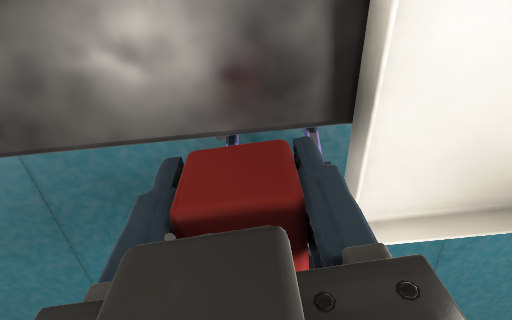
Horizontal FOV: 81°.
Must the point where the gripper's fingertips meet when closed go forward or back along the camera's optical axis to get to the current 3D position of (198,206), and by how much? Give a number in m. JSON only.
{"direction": "back", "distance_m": 0.048}

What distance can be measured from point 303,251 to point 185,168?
0.205ft

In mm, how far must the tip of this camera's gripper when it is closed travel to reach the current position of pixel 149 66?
114

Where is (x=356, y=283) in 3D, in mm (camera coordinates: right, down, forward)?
(22, 28, 66)

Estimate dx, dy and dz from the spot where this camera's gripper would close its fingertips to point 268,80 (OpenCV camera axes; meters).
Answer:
(0.017, -0.064, 0.065)

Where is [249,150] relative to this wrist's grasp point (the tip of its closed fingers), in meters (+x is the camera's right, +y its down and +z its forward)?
(0.005, -0.009, -0.018)

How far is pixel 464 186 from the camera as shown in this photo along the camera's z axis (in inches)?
11.52

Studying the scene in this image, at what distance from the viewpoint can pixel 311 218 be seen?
102mm

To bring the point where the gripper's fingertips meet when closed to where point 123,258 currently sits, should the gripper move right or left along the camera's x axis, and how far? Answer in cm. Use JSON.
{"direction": "left", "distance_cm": 1.6}

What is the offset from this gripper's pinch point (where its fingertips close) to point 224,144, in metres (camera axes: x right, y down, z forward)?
(-0.128, -0.072, 1.126)

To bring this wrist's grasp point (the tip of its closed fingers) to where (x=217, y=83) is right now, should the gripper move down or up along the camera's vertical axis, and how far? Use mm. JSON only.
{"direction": "up", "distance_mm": 62}

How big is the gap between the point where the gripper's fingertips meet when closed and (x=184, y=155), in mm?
1185

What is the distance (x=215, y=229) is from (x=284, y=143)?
0.176 feet

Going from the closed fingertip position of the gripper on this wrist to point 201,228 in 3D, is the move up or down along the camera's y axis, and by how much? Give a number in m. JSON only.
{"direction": "down", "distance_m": 0.021}

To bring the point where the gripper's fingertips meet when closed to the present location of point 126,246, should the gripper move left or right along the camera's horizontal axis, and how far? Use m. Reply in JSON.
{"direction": "left", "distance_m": 0.036}

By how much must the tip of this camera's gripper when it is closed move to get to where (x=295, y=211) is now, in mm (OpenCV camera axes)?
(22, 14, -49)

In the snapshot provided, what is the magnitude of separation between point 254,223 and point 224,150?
0.147 feet

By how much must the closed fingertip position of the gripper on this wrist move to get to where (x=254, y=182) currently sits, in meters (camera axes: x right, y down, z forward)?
(0.007, 0.004, -0.040)

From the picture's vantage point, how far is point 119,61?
0.692 ft

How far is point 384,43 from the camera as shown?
0.171 m
